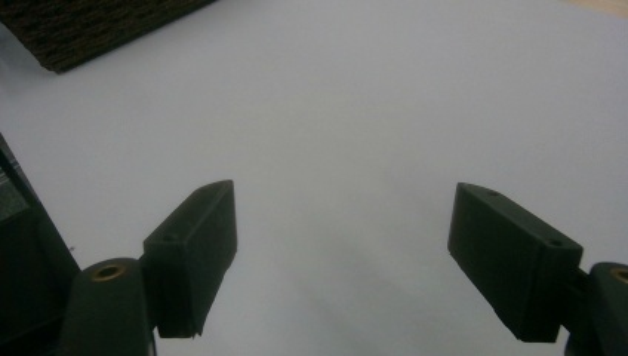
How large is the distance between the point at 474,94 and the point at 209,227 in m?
0.267

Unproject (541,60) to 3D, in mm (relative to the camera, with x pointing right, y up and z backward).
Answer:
(210, 109, -295)

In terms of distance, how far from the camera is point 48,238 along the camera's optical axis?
213 mm

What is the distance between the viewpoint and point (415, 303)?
17.7 centimetres

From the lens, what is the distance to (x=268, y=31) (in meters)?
0.349

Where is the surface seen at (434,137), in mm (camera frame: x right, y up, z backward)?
(93, 31, -247)

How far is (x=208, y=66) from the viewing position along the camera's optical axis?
12.53 inches

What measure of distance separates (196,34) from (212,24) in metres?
0.025

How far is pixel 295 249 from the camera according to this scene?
0.652 feet

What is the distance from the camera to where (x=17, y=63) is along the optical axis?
0.337 metres

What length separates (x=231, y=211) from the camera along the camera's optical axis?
9.7 cm

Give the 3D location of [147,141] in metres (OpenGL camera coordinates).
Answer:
(-0.135, 0.029, -0.261)

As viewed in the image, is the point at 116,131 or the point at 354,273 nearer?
the point at 354,273

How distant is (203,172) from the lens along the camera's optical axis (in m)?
0.239

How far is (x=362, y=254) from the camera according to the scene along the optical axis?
0.195m

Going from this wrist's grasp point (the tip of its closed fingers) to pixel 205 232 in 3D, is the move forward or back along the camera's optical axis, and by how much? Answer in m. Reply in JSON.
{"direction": "back", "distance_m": 0.036}

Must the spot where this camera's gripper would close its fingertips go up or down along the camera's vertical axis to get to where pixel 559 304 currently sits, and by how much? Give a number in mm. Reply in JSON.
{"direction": "down", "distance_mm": 21}

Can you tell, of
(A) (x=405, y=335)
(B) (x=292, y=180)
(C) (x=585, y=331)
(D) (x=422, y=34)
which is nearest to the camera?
(C) (x=585, y=331)

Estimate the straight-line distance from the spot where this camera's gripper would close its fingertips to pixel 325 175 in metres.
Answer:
0.118

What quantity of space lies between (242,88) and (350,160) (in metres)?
0.129

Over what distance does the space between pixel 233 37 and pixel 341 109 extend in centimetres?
16.3

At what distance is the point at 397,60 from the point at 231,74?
15.9 cm

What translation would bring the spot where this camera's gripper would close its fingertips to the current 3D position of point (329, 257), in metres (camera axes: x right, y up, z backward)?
(0.001, -0.041, -0.082)

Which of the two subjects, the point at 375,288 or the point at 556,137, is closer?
the point at 375,288

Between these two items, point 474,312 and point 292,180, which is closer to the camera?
point 474,312

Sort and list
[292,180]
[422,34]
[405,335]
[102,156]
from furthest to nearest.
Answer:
[422,34], [102,156], [292,180], [405,335]

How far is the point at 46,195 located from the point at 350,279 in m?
0.227
